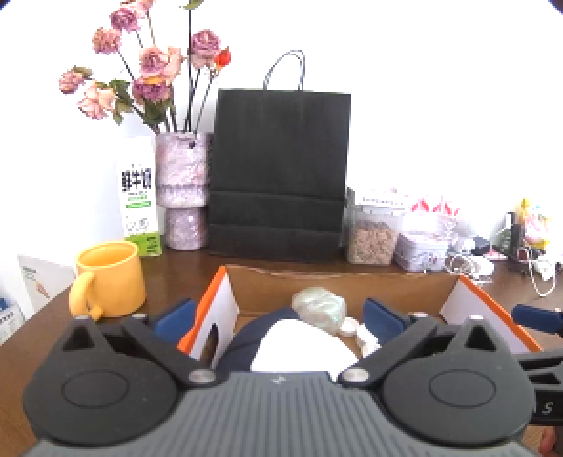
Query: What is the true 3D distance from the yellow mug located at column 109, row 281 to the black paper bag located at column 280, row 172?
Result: Around 33.8 cm.
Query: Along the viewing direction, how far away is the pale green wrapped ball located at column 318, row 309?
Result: Around 26.7 cm.
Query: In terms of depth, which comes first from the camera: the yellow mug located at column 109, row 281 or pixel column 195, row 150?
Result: The yellow mug located at column 109, row 281.
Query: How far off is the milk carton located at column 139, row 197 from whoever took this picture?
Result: Around 44.0 cm.
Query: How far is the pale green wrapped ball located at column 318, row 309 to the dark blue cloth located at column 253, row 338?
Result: Around 8.6 cm.
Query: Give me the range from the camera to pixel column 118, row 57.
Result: Around 48.6 cm.
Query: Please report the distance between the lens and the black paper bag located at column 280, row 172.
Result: Around 47.4 cm.
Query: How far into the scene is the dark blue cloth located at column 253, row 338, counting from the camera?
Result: Around 20.8 cm.
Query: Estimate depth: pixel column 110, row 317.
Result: Around 28.7 cm.
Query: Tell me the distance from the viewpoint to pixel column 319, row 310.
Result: Around 26.7 cm.
